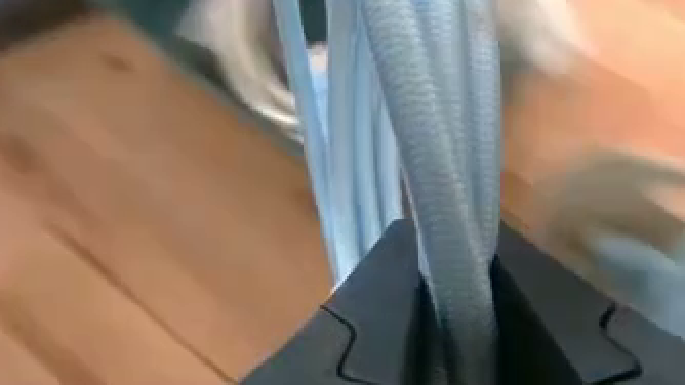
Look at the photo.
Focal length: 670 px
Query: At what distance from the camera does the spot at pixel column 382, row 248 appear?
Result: About 9.6 cm
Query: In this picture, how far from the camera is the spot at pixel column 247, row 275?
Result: About 31.0 cm
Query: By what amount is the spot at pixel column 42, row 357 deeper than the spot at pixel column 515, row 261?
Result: About 22.6 cm
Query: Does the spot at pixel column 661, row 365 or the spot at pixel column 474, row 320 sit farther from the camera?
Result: The spot at pixel column 474, row 320
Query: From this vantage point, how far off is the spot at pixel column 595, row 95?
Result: About 30.8 cm
